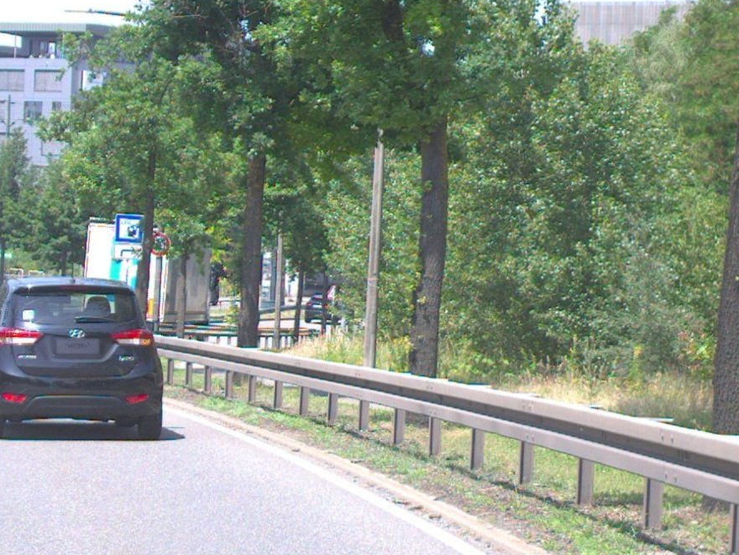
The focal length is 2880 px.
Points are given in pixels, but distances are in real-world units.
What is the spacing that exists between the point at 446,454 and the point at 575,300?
21686mm

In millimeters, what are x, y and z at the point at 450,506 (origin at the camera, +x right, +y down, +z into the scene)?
(541, 1510, 19117)

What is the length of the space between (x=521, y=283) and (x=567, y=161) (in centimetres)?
267

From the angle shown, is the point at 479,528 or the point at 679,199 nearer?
the point at 479,528

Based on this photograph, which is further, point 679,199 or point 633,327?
point 679,199

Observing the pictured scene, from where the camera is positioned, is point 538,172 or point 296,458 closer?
point 296,458

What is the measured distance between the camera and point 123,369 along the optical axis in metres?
27.1

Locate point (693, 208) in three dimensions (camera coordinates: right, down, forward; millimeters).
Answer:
(5156, -1096, 45999)

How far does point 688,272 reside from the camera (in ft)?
142

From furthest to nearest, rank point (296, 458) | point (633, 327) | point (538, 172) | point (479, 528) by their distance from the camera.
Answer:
point (538, 172), point (633, 327), point (296, 458), point (479, 528)

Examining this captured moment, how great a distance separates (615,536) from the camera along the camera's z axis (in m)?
16.4

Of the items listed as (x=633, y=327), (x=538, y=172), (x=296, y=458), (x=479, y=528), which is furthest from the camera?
(x=538, y=172)

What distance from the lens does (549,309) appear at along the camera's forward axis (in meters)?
47.7

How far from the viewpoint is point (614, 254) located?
46.0 meters

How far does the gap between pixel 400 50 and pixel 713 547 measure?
14097mm

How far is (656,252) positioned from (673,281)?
1.74ft

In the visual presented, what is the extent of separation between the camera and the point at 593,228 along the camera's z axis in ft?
154

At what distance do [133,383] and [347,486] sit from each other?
5904mm

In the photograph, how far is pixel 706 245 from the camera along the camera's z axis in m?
44.8

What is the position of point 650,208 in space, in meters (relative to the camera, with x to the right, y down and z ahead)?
(4.47, -1.08, 45.82)

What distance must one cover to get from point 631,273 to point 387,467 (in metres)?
22.6

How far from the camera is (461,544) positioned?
16807 mm

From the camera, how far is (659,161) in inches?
1818
